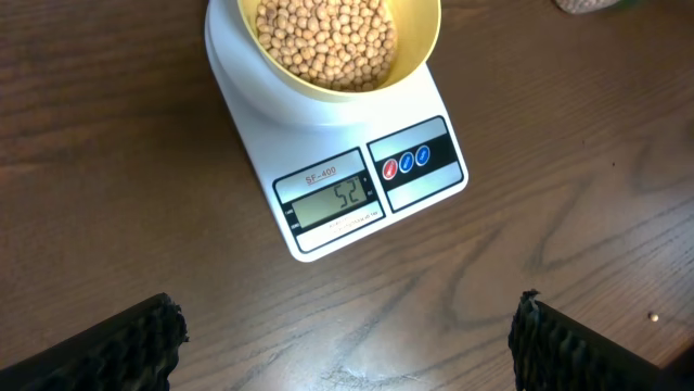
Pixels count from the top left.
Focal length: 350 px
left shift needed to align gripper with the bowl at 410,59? No.
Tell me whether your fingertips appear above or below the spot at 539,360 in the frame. Above.
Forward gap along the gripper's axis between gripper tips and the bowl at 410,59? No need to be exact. 17 centimeters.
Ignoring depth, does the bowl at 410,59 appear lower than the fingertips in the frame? No.
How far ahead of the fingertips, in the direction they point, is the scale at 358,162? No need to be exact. 17 centimeters.
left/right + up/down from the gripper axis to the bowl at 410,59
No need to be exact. 4 centimeters to the right, 5 centimeters up.
